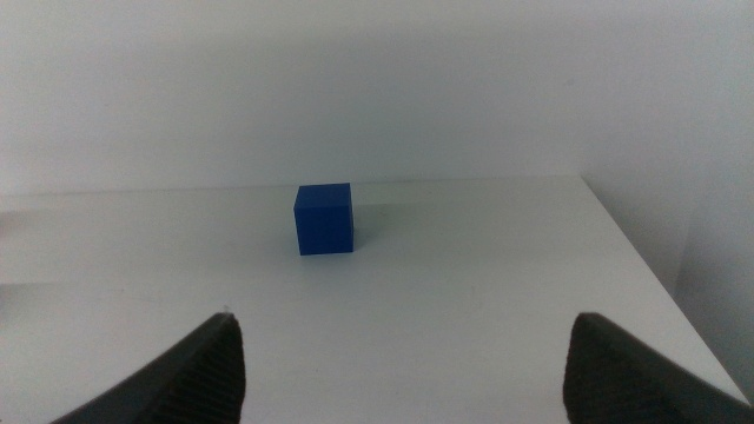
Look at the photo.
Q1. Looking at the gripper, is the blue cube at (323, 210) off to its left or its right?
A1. Left.

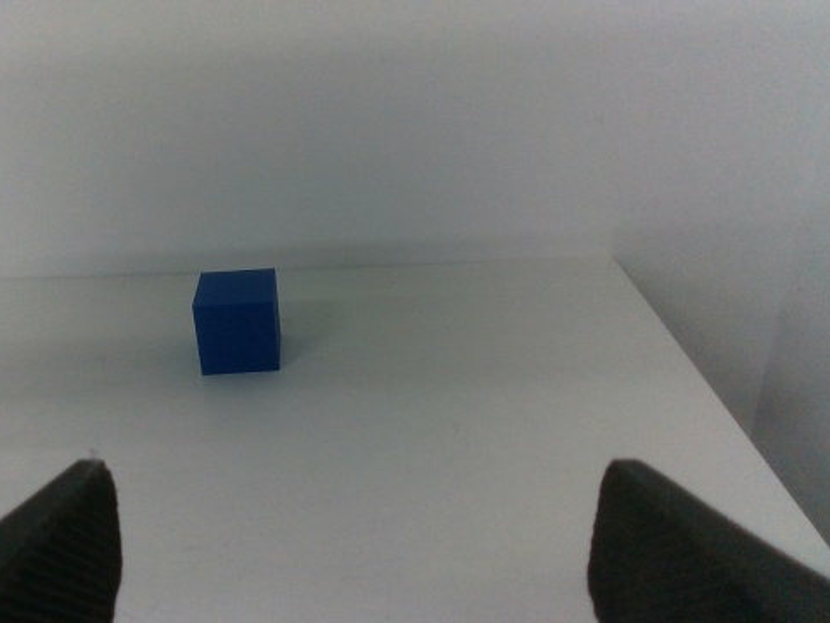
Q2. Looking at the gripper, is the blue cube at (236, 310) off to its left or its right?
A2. Left.

